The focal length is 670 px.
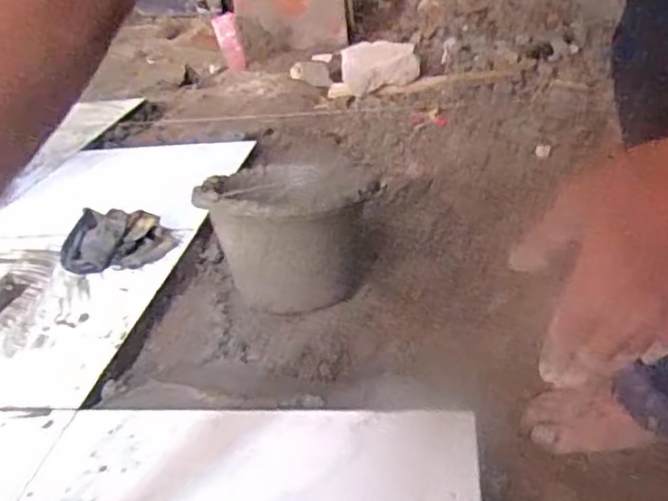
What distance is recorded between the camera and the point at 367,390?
701 mm

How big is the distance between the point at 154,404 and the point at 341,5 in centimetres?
227.6

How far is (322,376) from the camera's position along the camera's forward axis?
755 mm

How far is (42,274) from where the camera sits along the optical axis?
1.003 m

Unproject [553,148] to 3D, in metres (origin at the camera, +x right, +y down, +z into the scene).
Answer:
(0.458, -0.213, 1.382)

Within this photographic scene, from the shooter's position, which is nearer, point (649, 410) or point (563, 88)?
point (649, 410)

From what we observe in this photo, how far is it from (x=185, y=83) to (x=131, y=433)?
1.685 metres

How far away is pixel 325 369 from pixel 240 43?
6.059ft

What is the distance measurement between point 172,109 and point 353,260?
4.047 ft

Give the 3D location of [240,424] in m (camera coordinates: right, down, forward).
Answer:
(-0.089, 0.168, 0.645)

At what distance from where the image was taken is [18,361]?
0.792 metres

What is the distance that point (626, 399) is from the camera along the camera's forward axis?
630mm

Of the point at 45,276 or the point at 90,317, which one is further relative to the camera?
the point at 45,276

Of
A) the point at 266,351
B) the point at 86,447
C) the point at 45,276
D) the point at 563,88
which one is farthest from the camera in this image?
the point at 563,88

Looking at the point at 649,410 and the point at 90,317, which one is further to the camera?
the point at 90,317

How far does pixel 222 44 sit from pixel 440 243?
154.4 centimetres

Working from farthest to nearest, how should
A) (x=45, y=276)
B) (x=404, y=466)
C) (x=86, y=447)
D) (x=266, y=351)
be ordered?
(x=45, y=276) > (x=266, y=351) > (x=86, y=447) > (x=404, y=466)

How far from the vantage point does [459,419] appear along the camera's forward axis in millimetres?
612

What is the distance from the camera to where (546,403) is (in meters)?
0.679

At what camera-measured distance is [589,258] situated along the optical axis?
1.141ft

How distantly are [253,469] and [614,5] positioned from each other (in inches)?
96.18

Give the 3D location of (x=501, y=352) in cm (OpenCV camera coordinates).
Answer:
(19.6, 12.0, 77.5)

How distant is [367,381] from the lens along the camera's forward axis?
2.392 ft
